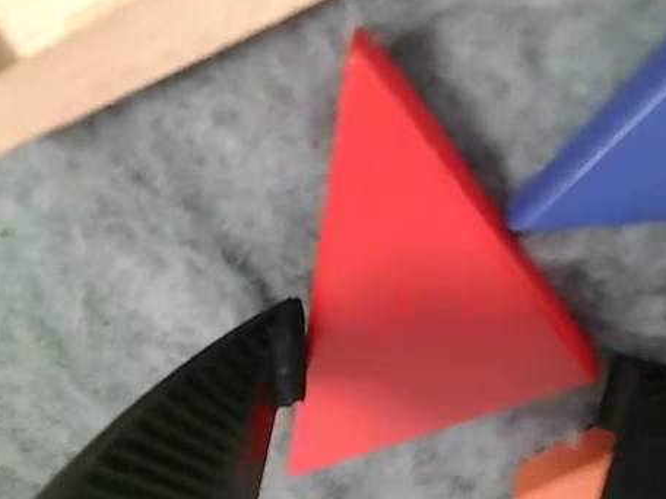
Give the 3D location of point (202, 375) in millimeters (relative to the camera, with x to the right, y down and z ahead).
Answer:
(-20, 19, 102)

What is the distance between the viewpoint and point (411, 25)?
0.085 metres

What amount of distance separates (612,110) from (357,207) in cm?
3.6

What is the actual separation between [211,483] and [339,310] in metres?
0.032

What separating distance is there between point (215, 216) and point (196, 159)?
11mm

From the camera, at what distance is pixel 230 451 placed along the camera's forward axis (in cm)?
9.3

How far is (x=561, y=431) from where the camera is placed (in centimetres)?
12.6

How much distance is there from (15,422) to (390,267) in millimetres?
114

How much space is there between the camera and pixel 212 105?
101 millimetres

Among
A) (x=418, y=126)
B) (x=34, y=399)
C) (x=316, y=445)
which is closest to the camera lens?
(x=418, y=126)

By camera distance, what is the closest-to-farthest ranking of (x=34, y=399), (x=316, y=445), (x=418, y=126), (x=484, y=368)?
(x=418, y=126) → (x=484, y=368) → (x=316, y=445) → (x=34, y=399)

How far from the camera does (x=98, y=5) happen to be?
90mm

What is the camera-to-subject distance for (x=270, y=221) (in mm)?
112

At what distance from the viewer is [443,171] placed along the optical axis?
8.6cm

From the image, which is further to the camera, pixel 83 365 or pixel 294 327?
pixel 83 365

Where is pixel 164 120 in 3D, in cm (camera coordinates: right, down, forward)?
(-2.7, -2.0, 10.4)

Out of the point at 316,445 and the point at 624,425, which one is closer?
the point at 624,425

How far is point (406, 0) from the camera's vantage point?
0.272ft

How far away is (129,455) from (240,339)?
0.026 meters

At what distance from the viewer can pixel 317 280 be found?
10.4 centimetres

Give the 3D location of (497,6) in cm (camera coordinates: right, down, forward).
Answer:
(2.1, -3.1, 8.1)

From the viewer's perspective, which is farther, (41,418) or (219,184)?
(41,418)

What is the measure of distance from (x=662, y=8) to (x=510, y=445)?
0.288ft
